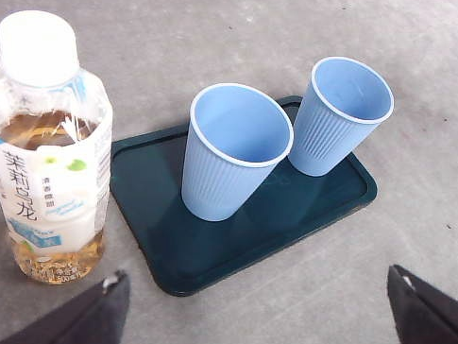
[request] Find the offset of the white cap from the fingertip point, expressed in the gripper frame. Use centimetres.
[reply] To touch the white cap, the robot must shift its gripper 9.9 cm left, 5.9 cm up and 9.4 cm forward.
